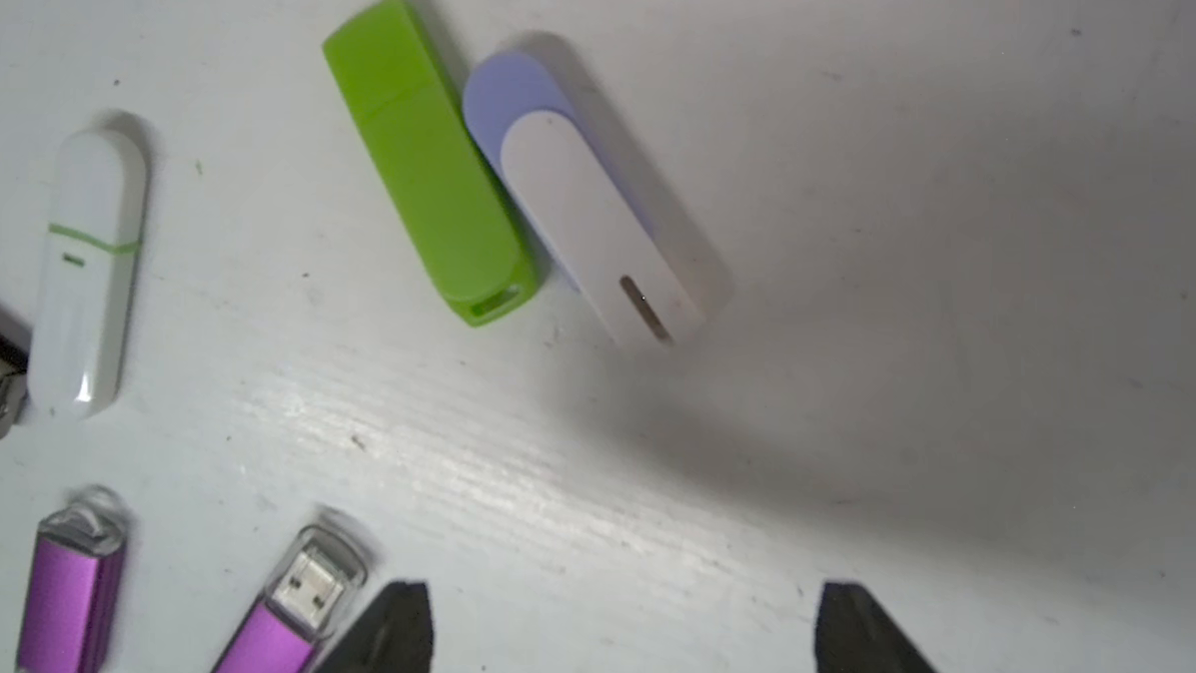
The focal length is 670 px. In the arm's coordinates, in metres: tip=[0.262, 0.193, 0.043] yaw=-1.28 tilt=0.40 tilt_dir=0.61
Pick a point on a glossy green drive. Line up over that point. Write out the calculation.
Glossy green drive: at (428, 160)
Where the gripper would land: (631, 494)
Gap right in the image ≈ -0.036 m
Gap up in the image ≈ 0.061 m
Image right, in the arm's axes = (cos(yaw), sin(yaw)) = (cos(-1.28), sin(-1.28)) = (0.287, -0.958)
Image up, in the arm's axes = (-sin(yaw), cos(yaw)) = (0.958, 0.287)
Move = gap right · image right + gap up · image up = -0.036 · (0.287, -0.958) + 0.061 · (0.958, 0.287) = (0.048, 0.052) m
Target = tip + move = (0.262, 0.193) + (0.048, 0.052) = (0.310, 0.245) m
Distance to move = √(0.048² + 0.052²) = 0.071 m
Already lined up (within 0.02 m)? 0.071 ≥ 0.02, so no
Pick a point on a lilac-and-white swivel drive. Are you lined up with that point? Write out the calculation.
Lilac-and-white swivel drive: at (595, 191)
Where the gripper would land: (631, 494)
Gap right in the image ≈ -0.006 m
Gap up in the image ≈ 0.056 m
Image right, in the arm's axes = (cos(yaw), sin(yaw)) = (cos(-1.28), sin(-1.28)) = (0.287, -0.958)
Image up, in the arm's axes = (-sin(yaw), cos(yaw)) = (0.958, 0.287)
Move = gap right · image right + gap up · image up = -0.006 · (0.287, -0.958) + 0.056 · (0.958, 0.287) = (0.052, 0.022) m
Target = tip + move = (0.262, 0.193) + (0.052, 0.022) = (0.314, 0.215) m
Distance to move = √(0.052² + 0.022²) = 0.056 m
Lined up (within 0.02 m)? 0.056 ≥ 0.02, so no
